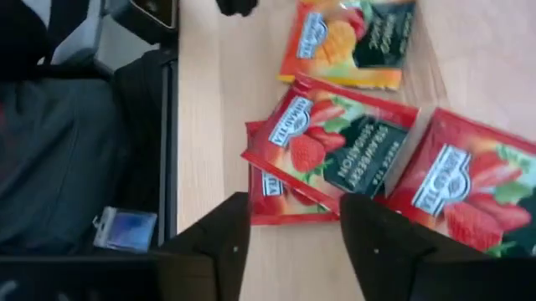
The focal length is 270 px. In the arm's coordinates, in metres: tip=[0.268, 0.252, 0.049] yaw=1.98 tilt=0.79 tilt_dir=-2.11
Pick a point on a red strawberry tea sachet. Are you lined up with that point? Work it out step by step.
Red strawberry tea sachet: pixel (281, 207)
Going straight down, the gripper lands at: (325, 203)
Error right in the picture: about -0.028 m
Error up in the picture: about -0.002 m
Picture right, in the arm's axes = (cos(yaw), sin(yaw)) = (cos(1.98), sin(1.98)) = (-0.398, 0.917)
Picture up, in the arm's axes = (-sin(yaw), cos(yaw)) = (-0.917, -0.398)
Move = error right * picture right + error up * picture up = -0.028 * (-0.398, 0.917) + (-0.002) * (-0.917, -0.398) = (0.013, -0.025) m
Target = tip + move = (0.268, 0.252) + (0.013, -0.025) = (0.281, 0.227) m
Distance to move = sqrt(0.013^2 + (-0.025)^2) = 0.028 m
Lined up (within 0.02 m)? 0.028 >= 0.02, so no
